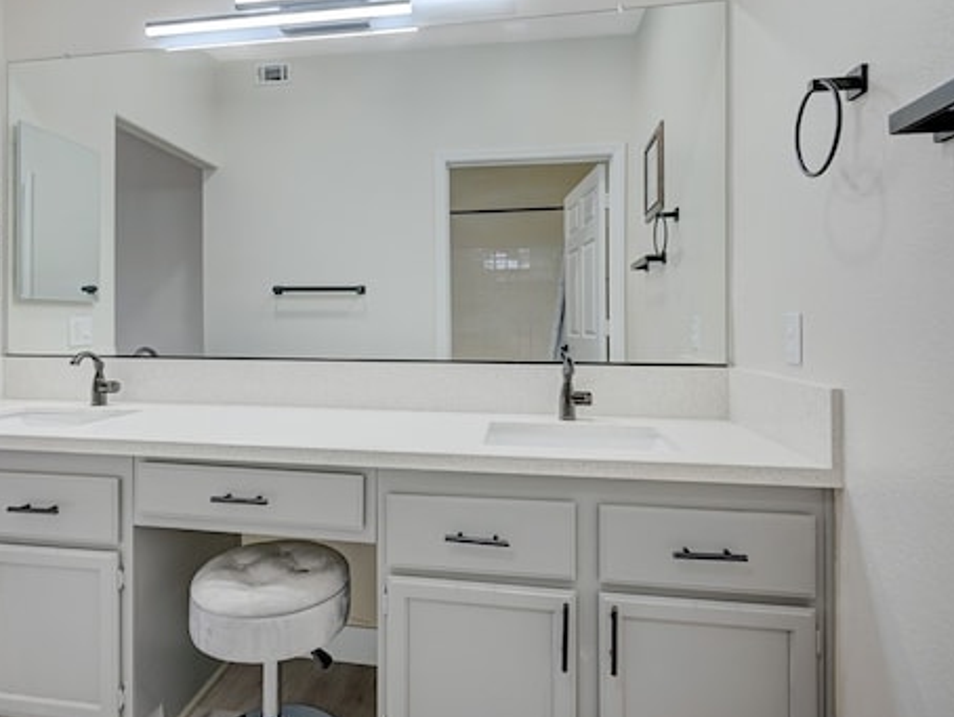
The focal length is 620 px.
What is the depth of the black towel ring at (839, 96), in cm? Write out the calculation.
Edge pixels: (863, 62), (807, 177)
Real size: about 23.2 cm
Size in pixels = sqrt((863 - 807)^2 + (177 - 62)^2) = 128 px
Distance = focal length * real size / size in pixels = 620 * 23.2 / 128 = 112.4 cm
